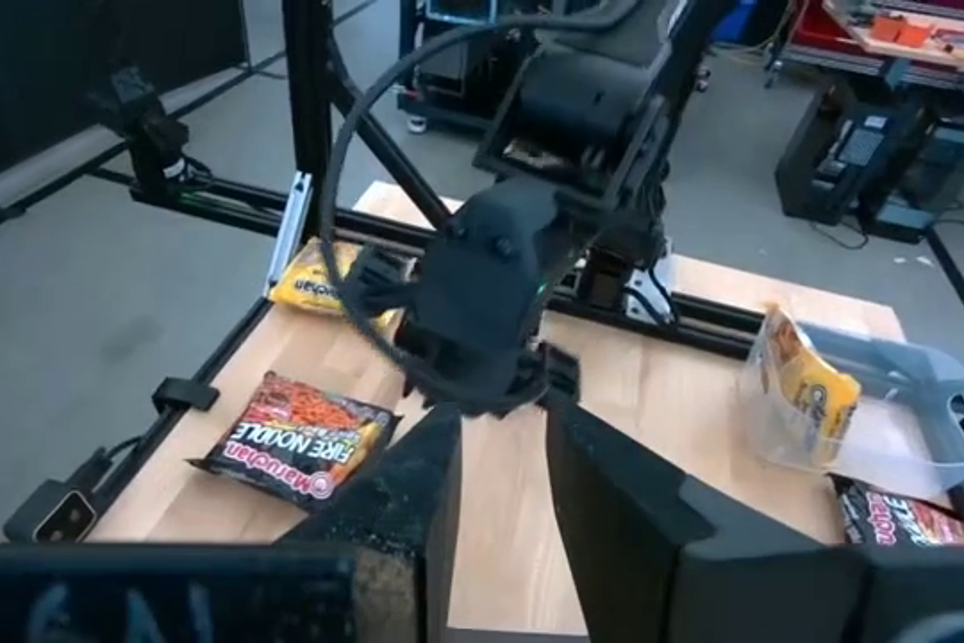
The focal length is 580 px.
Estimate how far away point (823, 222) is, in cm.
258.8
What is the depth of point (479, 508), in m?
0.500
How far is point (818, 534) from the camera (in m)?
0.510
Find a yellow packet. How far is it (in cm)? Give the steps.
Location: (818, 390)
Opposite edges: (766, 318), (844, 436)
Size in the image = √((844 - 766)² + (436 - 318)²) = 141 px
True size ≈ 12.6 cm
Distance from the camera = focal length · true size / size in the image = 580 · 12.6 / 141 = 51.8 cm
